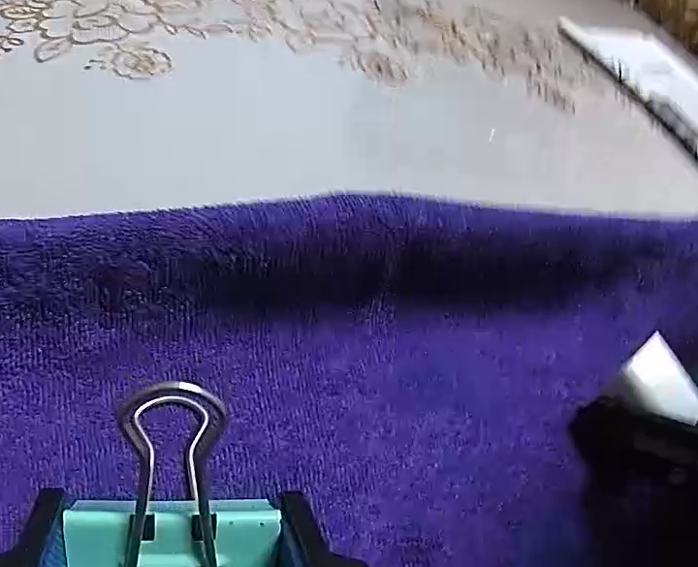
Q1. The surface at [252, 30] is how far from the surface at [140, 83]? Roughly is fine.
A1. approximately 74 millimeters

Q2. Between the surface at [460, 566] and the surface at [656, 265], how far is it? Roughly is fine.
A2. approximately 131 millimeters

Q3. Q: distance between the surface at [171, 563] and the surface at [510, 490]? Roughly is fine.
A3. approximately 92 millimeters

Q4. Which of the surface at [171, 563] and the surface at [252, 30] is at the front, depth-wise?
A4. the surface at [171, 563]

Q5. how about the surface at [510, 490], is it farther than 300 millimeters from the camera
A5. no

